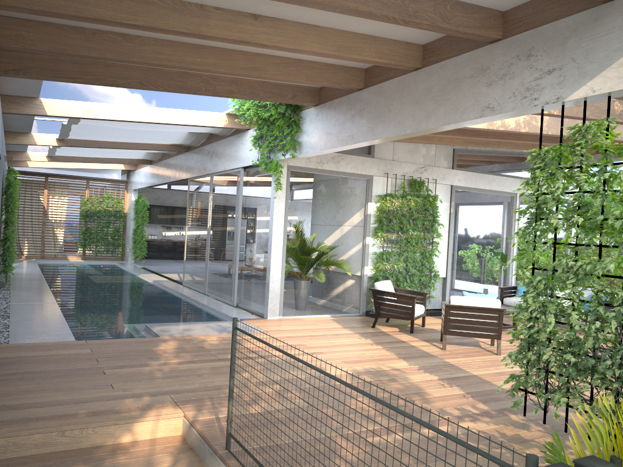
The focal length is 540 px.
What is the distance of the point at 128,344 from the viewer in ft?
22.0

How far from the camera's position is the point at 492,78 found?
16.6 ft

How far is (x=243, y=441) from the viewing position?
12.7ft

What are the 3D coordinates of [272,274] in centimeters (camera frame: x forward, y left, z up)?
(920, 66, -70)

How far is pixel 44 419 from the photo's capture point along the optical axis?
407 centimetres

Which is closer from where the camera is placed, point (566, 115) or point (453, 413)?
point (453, 413)

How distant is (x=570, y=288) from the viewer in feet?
14.0

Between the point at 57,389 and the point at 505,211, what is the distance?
32.5 ft

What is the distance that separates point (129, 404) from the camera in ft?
14.9

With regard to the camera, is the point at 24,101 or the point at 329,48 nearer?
the point at 329,48

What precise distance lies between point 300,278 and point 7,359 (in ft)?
16.1

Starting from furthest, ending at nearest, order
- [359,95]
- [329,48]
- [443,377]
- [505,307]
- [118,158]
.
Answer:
[118,158] > [505,307] > [359,95] > [443,377] > [329,48]

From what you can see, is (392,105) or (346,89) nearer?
(392,105)

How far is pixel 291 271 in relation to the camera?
9.44 metres

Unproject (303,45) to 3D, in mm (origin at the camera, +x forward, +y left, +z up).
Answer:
(5268, 80, 1833)

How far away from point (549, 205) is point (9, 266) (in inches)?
410

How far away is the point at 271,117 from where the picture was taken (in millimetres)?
9139

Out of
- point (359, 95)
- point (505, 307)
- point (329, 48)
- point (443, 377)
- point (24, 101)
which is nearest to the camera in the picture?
point (329, 48)

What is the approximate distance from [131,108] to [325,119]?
3.63 meters

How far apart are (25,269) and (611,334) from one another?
15.5m

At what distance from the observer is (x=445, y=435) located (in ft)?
6.23

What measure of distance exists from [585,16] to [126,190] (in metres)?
19.2

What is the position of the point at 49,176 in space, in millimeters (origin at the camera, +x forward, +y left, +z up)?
(19675, 9551, 2074)
